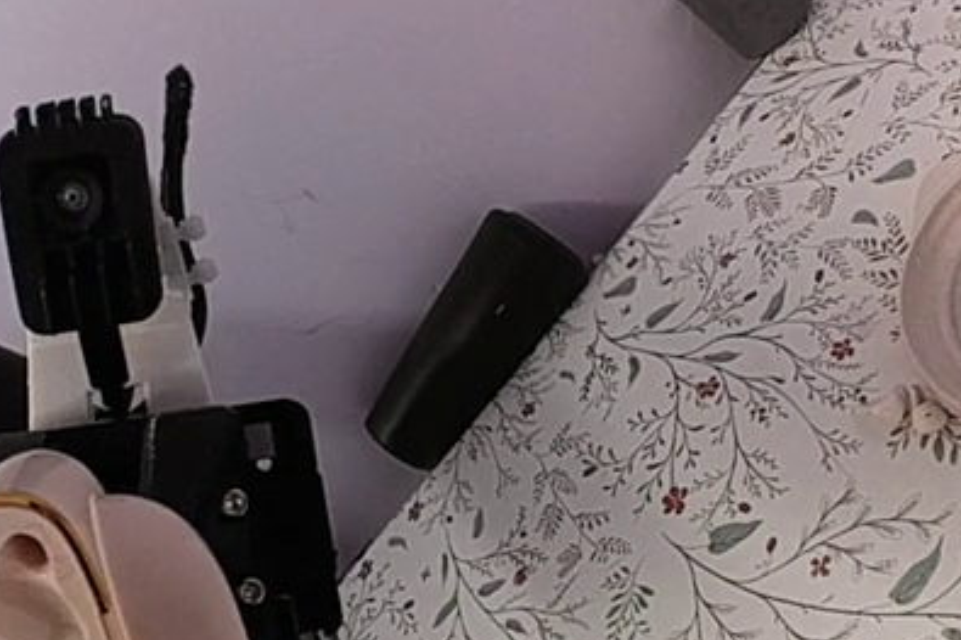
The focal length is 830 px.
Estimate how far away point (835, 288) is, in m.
0.457
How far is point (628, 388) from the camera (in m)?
0.546
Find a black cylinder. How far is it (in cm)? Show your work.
Location: (514, 283)
Edge pixels: (398, 455), (547, 232)
Apparent span = √((547 - 398)² + (455 - 232)²) = 268 px
Physical span ≈ 21.1 cm
Distance from the camera = focal length · physical span / apparent span = 830 · 21.1 / 268 = 65.3 cm
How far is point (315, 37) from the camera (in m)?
0.603
